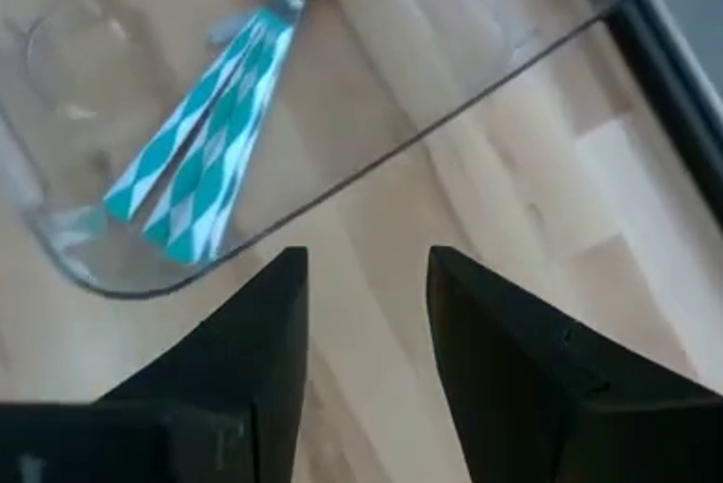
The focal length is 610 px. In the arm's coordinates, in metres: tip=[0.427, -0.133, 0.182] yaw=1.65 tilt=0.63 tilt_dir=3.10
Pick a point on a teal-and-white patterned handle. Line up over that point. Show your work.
Teal-and-white patterned handle: pixel (189, 219)
Going straight down, the gripper lands at: (314, 314)
Gap right in the image: about -0.056 m
Gap up in the image: about 0.039 m
Image right, in the arm's axes = (cos(yaw), sin(yaw)) = (cos(1.65), sin(1.65)) = (-0.079, 0.997)
Image up, in the arm's axes = (-sin(yaw), cos(yaw)) = (-0.997, -0.079)
Move = gap right * image right + gap up * image up = -0.056 * (-0.079, 0.997) + 0.039 * (-0.997, -0.079) = (-0.034, -0.059) m
New position = tip + move = (0.427, -0.133) + (-0.034, -0.059) = (0.393, -0.192) m
Distance to move = sqrt((-0.034)^2 + (-0.059)^2) = 0.068 m
Already lined up (within 0.02 m)? 0.068 >= 0.02, so no
